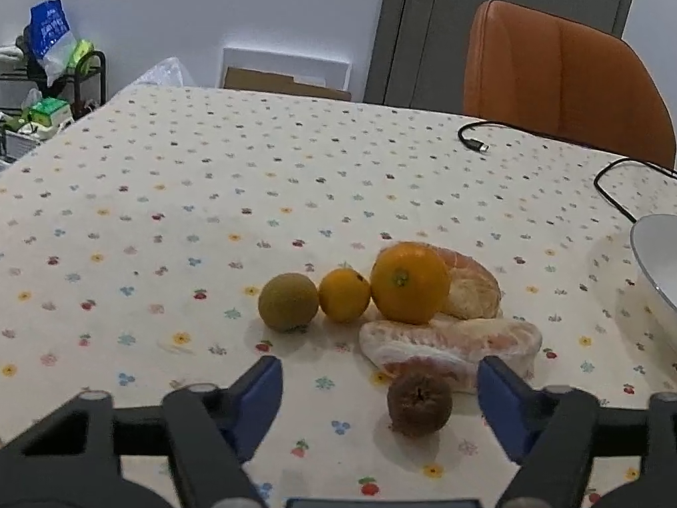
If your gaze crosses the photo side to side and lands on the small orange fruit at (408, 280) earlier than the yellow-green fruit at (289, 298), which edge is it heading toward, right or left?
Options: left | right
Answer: left
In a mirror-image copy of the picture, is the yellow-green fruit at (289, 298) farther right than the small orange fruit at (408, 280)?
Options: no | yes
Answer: yes
